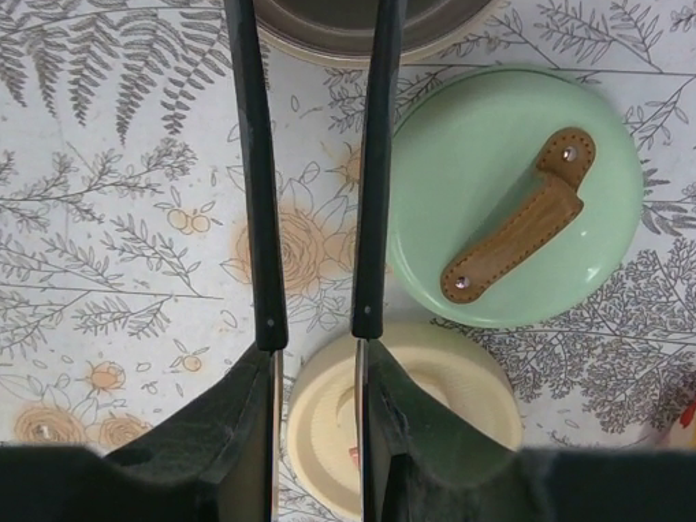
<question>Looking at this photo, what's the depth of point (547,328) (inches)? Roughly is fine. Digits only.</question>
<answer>11</answer>
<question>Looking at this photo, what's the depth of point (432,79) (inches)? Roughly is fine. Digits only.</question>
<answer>9</answer>
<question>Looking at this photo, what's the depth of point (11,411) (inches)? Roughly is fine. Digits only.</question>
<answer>12</answer>
